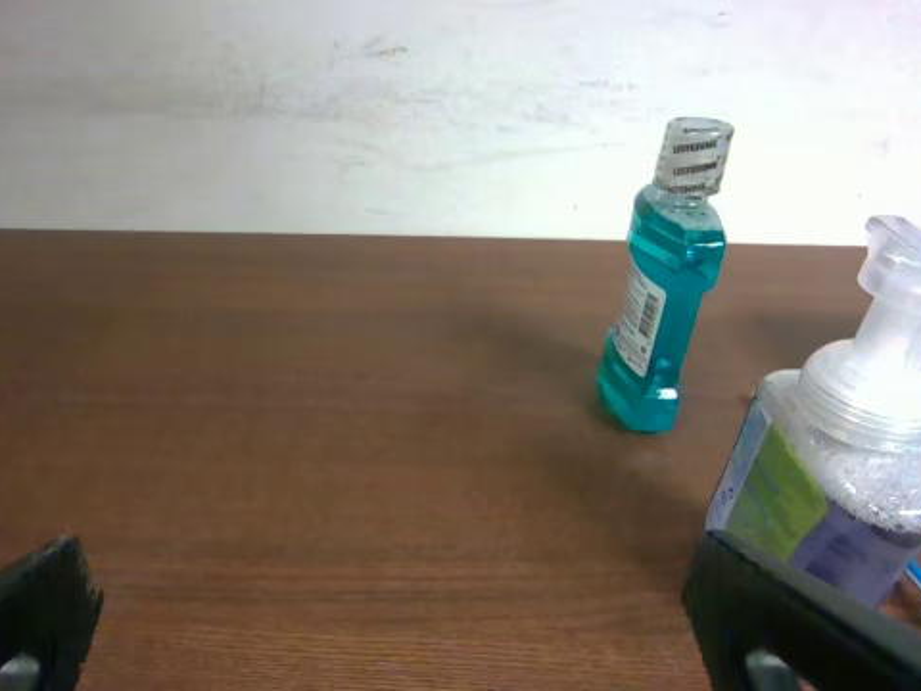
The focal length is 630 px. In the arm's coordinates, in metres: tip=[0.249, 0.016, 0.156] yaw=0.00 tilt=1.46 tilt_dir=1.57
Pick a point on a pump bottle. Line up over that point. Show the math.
Pump bottle: pixel (847, 471)
Where the gripper would land: below the image
Offset right in the image ≈ 0.159 m
Offset up in the image ≈ 0.096 m
Image right, in the arm's axes = (cos(yaw), sin(yaw)) = (cos(0.00), sin(0.00)) = (1.000, 0.000)
Image up, in the arm's axes = (-sin(yaw), cos(yaw)) = (0.000, 1.000)
Move = offset right * image right + offset up * image up = 0.159 * (1.000, 0.000) + 0.096 * (0.000, 1.000) = (0.159, 0.096) m
New position = tip + move = (0.249, 0.016) + (0.159, 0.096) = (0.408, 0.112) m
Length of the move = sqrt(0.159^2 + 0.096^2) = 0.186 m
Lined up before the move (within 0.02 m)? 0.186 >= 0.02, so no
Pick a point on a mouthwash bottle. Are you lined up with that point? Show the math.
Mouthwash bottle: pixel (662, 288)
Where the gripper would land: below the image
Offset right in the image ≈ 0.142 m
Offset up in the image ≈ 0.230 m
Image right, in the arm's axes = (cos(yaw), sin(yaw)) = (cos(0.00), sin(0.00)) = (1.000, 0.000)
Image up, in the arm's axes = (-sin(yaw), cos(yaw)) = (0.000, 1.000)
Move = offset right * image right + offset up * image up = 0.142 * (1.000, 0.000) + 0.230 * (0.000, 1.000) = (0.142, 0.230) m
New position = tip + move = (0.249, 0.016) + (0.142, 0.230) = (0.391, 0.246) m
Length of the move = sqrt(0.142^2 + 0.230^2) = 0.270 m
Lined up (within 0.02 m)? 0.270 >= 0.02, so no
